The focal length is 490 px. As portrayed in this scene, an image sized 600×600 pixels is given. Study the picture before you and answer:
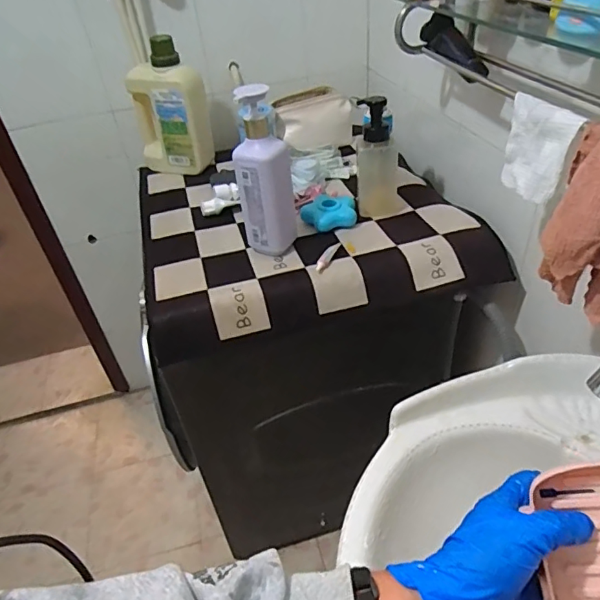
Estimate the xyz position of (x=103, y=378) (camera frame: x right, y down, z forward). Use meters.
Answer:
(-0.693, 0.278, 1.714)

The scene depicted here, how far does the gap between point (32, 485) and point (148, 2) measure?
55.99 inches

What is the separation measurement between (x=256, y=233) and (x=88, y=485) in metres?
1.067

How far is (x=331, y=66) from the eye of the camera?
3.948 ft

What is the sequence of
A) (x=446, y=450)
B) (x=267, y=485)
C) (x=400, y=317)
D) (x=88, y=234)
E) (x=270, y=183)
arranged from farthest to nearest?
(x=88, y=234)
(x=267, y=485)
(x=400, y=317)
(x=270, y=183)
(x=446, y=450)

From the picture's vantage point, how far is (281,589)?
29.0 cm

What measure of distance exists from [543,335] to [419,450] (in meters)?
0.425

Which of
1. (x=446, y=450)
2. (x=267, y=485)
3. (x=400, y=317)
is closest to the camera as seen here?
(x=446, y=450)

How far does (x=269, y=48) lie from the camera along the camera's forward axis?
1160mm

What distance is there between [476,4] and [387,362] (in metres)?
0.595

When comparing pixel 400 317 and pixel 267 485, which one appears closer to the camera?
pixel 400 317

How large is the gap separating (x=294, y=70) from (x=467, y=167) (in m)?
0.500

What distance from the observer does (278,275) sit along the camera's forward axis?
2.567ft

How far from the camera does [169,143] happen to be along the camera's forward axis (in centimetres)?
104.3

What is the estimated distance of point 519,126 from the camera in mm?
596

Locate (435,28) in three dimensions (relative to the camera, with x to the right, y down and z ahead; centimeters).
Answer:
(21.5, -43.2, 77.0)

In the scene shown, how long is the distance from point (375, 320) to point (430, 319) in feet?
0.347

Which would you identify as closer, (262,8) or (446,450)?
(446,450)

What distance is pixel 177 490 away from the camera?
4.573ft

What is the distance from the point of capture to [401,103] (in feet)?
3.647

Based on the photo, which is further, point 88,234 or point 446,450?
point 88,234

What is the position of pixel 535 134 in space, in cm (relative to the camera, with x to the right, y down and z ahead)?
(27.9, -19.6, 57.6)

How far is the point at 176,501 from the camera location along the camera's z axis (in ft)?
4.543
